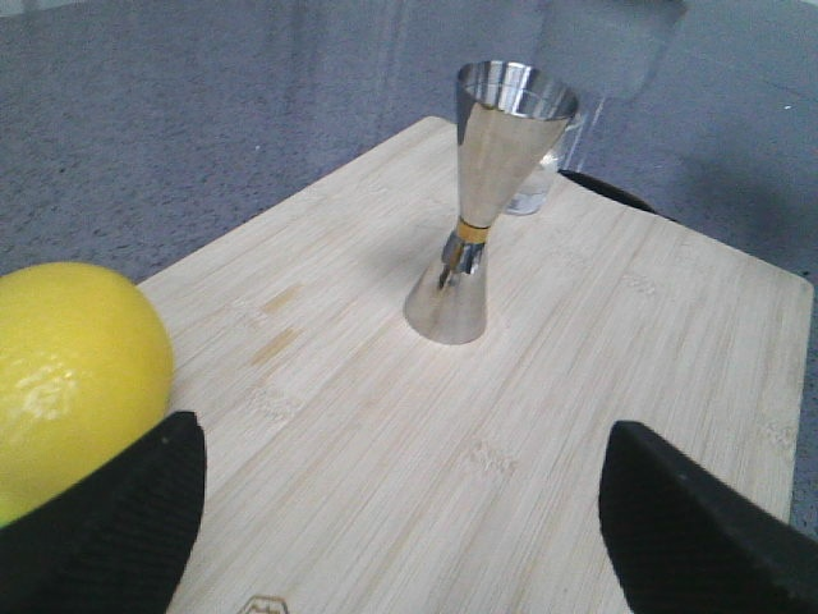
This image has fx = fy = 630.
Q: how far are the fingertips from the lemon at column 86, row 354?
about 4 inches

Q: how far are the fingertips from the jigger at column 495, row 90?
about 7 inches

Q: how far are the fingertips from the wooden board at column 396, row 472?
about 5 inches

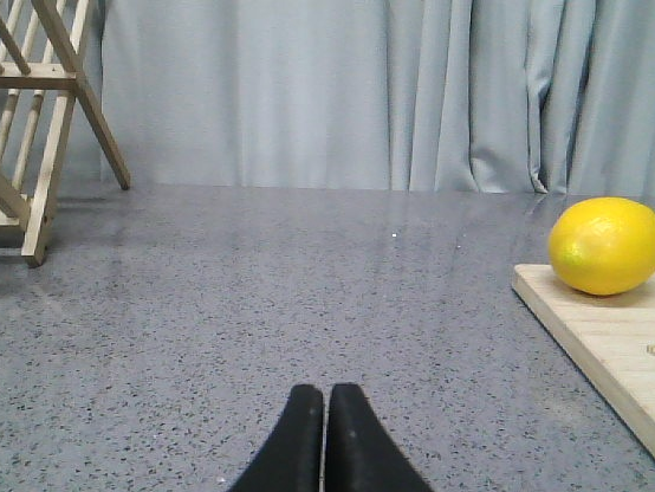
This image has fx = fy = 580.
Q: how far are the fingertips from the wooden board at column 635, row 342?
about 11 inches

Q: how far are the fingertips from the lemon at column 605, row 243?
about 12 inches

